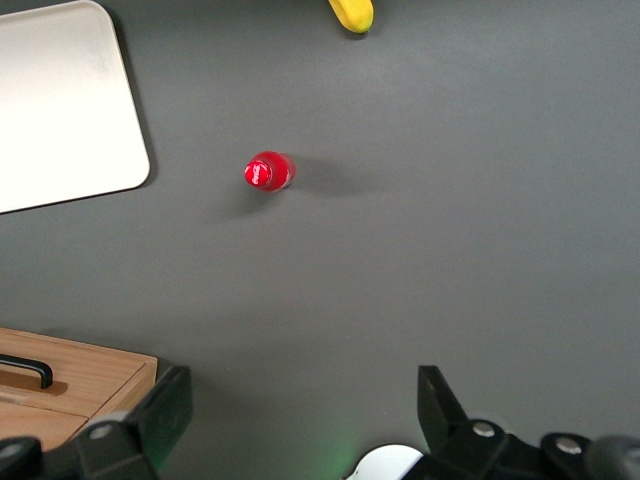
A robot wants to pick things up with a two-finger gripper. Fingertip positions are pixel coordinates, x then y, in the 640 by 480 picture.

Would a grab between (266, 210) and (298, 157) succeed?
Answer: No

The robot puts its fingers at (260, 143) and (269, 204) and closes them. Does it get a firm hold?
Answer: Yes

